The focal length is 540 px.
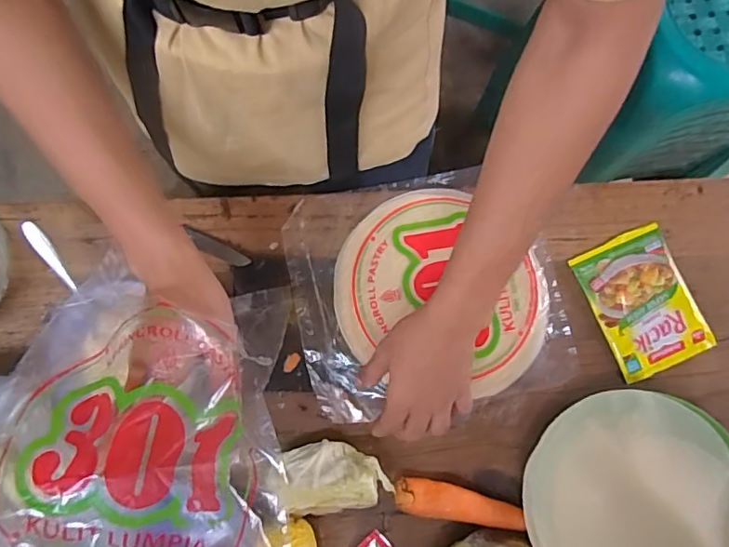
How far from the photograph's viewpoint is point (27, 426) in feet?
1.181

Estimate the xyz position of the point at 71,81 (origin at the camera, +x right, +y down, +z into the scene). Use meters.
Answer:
(-0.198, -0.130, 0.364)

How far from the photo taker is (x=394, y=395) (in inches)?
18.98

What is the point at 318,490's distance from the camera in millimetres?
514

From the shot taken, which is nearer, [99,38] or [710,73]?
[99,38]

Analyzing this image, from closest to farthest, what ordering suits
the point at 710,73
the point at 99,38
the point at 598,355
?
1. the point at 99,38
2. the point at 598,355
3. the point at 710,73

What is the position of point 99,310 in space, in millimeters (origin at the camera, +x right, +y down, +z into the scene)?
(-277, 38, 563)

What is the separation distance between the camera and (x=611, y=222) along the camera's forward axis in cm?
62.0

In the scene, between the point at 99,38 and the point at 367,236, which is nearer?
the point at 99,38

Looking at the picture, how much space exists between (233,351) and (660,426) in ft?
1.425

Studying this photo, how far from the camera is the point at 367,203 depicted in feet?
1.990

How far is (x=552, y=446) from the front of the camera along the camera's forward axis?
552 mm

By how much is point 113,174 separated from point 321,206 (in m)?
0.266

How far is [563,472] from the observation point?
54.6cm

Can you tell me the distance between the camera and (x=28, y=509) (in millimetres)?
339

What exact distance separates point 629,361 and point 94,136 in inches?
21.87

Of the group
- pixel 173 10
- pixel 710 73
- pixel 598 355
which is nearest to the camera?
pixel 173 10

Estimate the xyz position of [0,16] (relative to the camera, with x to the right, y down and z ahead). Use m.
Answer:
(-0.232, -0.164, 0.341)

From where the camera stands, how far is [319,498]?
51.5 cm

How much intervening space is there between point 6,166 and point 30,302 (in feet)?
4.025

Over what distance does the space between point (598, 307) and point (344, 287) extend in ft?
0.908

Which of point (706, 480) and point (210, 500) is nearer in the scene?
point (210, 500)

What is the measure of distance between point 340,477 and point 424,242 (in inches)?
10.14
